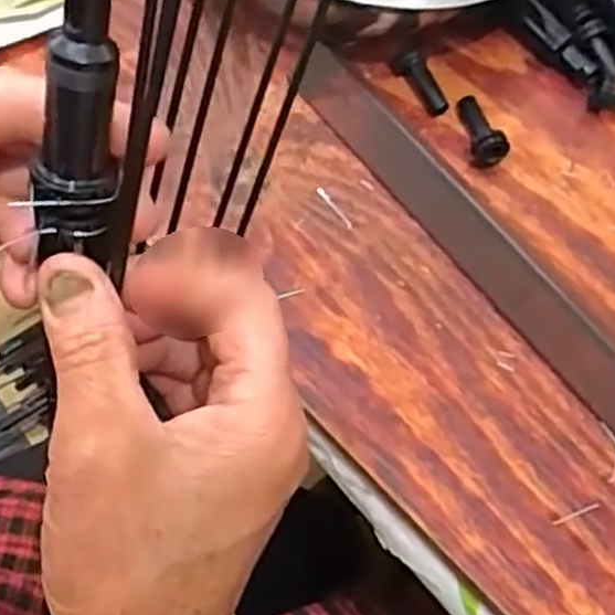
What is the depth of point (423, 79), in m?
0.450
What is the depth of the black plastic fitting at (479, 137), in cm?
43.6
